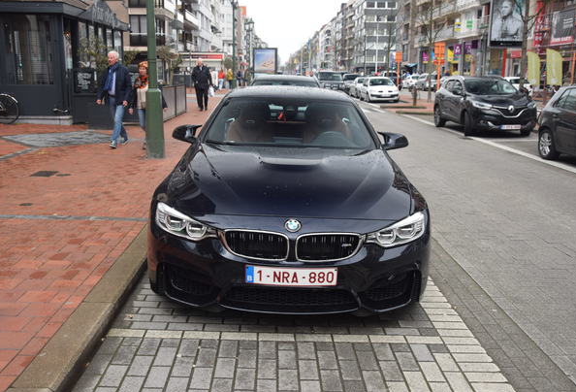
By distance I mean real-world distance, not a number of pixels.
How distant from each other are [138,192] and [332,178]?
4.00 metres

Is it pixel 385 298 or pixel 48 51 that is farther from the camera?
pixel 48 51

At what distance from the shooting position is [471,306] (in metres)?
4.28

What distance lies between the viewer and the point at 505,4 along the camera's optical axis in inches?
951

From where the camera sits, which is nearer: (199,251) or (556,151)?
(199,251)

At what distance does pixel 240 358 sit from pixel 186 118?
1681 cm

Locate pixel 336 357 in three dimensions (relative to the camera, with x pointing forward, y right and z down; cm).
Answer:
(343, 29, 95)

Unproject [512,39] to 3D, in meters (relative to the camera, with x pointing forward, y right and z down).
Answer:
(25.21, 9.77, -6.81)

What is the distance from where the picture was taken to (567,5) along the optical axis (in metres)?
40.9

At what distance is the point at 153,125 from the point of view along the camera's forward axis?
397 inches

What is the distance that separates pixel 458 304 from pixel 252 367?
5.87ft

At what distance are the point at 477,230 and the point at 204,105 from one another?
19.7 meters

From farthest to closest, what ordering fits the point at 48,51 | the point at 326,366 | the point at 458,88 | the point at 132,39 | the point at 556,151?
the point at 132,39, the point at 458,88, the point at 48,51, the point at 556,151, the point at 326,366

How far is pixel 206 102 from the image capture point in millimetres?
23807

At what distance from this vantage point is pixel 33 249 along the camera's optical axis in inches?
197

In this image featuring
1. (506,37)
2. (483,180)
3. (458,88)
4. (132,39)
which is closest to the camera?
(483,180)

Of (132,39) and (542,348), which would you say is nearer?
(542,348)

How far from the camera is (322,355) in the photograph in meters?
3.46

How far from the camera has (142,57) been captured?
181 feet

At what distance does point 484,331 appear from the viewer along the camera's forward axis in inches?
151

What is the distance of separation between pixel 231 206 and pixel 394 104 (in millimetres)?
30857

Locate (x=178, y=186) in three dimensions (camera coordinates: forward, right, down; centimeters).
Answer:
(405, -76, -6)

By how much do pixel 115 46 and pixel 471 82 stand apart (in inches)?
472
